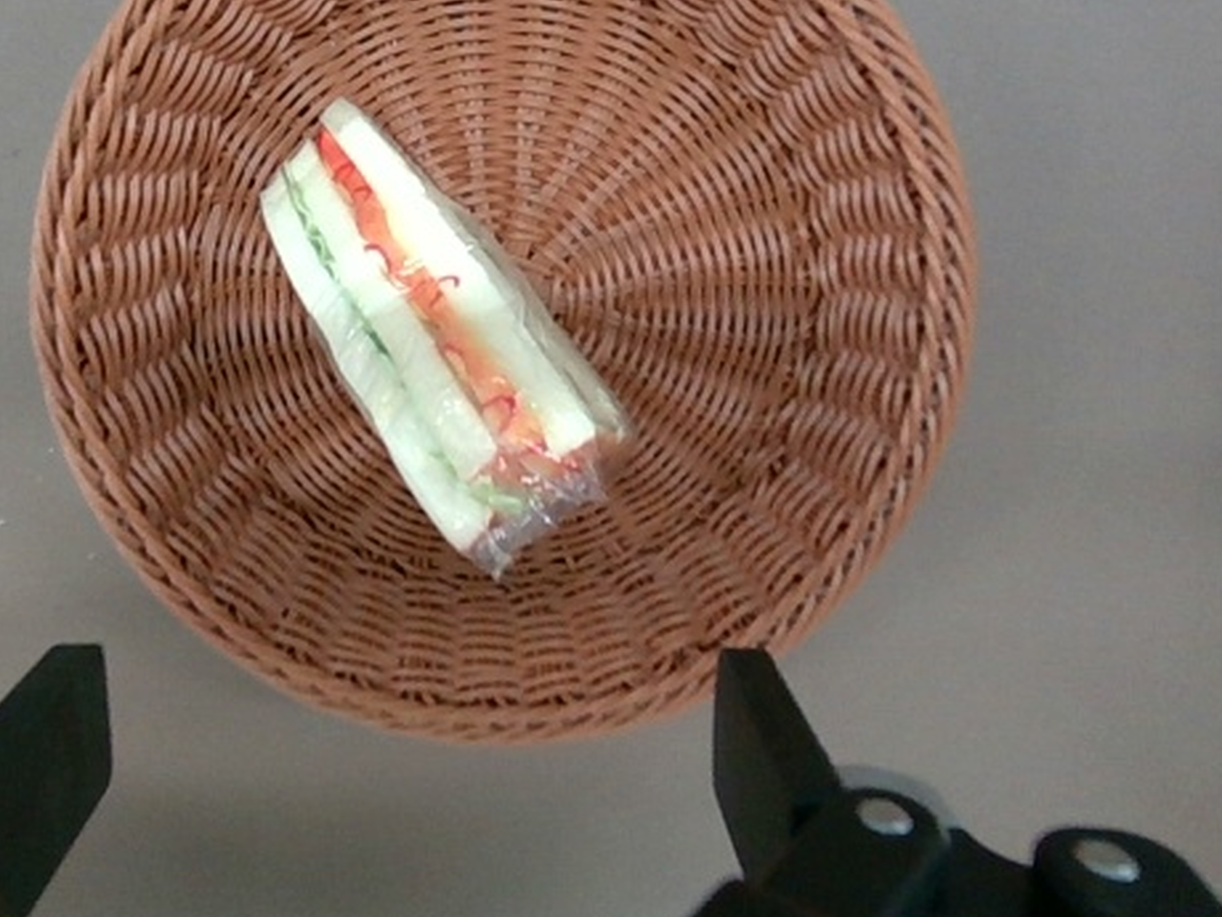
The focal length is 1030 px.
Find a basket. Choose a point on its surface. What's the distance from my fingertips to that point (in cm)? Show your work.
Where the fingertips would meet: at (419, 663), depth: about 16.3 cm
Basket: at (609, 38), depth: about 34.5 cm
Forward = object depth - fingertip depth = 34.5 - 16.3 = 18.2 cm
Right of the fingertips: about 5.0 cm
Down from the fingertips: about -15.1 cm
Straight-line distance = sqrt(forward^2 + right^2 + down^2) = sqrt(18.2^2 + 5.0^2 + (-15.1)^2) = 24.2 cm
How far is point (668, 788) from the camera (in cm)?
41.1
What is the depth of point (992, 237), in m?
0.37
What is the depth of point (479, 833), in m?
0.41
